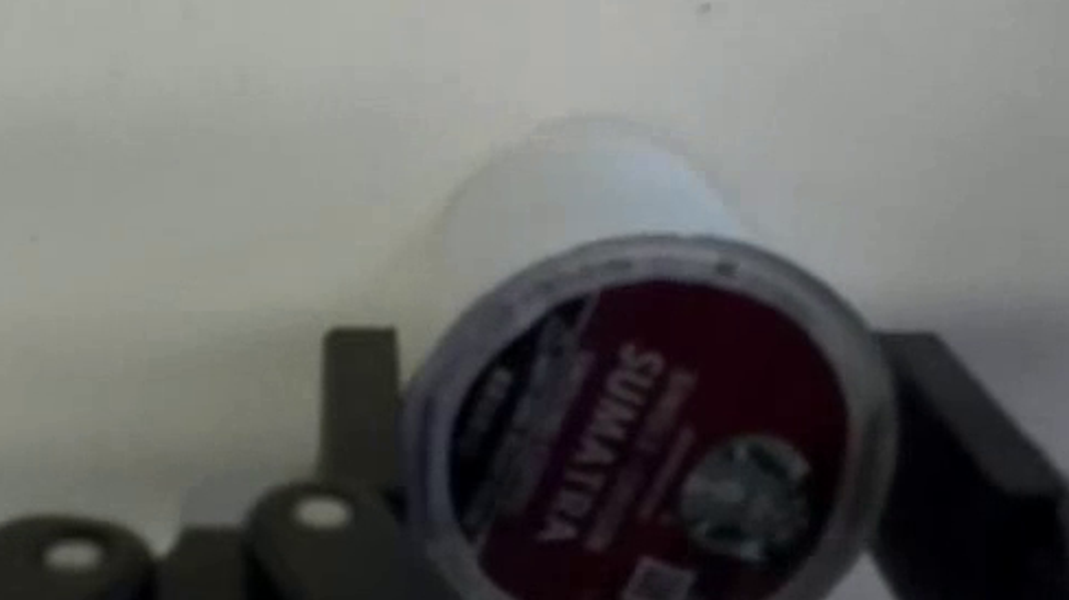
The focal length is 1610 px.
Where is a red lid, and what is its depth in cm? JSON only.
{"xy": [616, 513], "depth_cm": 16.3}
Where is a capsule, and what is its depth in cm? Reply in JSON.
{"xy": [638, 414], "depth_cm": 15.9}
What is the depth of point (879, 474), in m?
0.154
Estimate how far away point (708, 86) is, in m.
0.195
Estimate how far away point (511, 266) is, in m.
0.159
